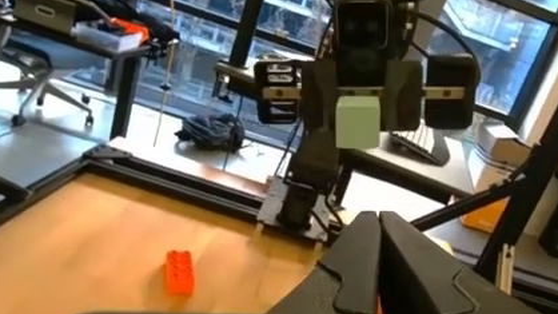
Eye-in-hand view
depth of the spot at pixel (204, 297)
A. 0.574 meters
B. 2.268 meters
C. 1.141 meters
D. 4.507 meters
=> A.
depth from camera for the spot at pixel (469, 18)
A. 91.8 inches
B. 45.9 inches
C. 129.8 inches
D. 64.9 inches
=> C.
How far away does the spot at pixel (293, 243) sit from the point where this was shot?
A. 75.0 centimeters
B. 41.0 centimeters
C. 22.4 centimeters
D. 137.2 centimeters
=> A.
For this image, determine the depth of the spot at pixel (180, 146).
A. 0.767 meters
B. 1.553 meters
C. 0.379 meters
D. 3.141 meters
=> D.
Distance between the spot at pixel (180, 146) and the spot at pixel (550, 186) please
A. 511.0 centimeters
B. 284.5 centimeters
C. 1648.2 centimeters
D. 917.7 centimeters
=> B.
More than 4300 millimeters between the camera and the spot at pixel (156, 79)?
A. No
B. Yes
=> A.
